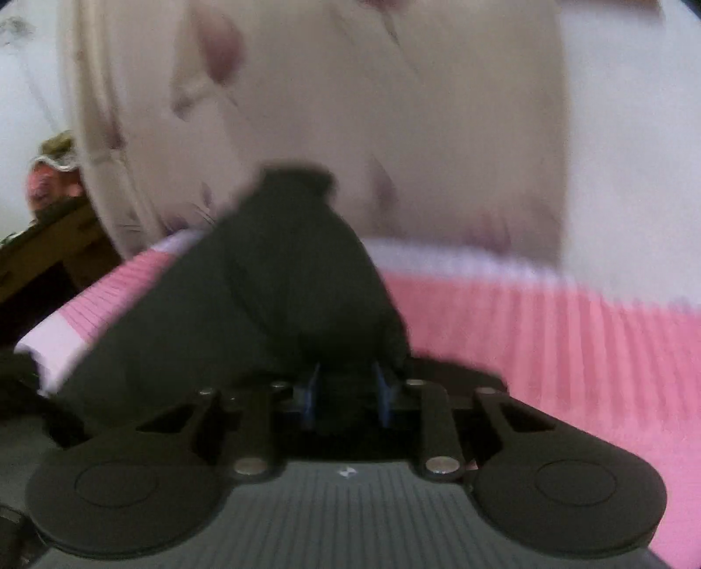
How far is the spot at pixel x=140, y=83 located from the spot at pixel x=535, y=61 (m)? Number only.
0.81
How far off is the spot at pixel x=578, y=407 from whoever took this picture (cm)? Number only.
19
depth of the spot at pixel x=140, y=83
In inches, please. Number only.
21
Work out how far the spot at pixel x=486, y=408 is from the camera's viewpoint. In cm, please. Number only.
8
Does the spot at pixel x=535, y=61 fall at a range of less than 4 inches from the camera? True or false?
false
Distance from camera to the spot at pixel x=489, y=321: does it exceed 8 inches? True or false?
true
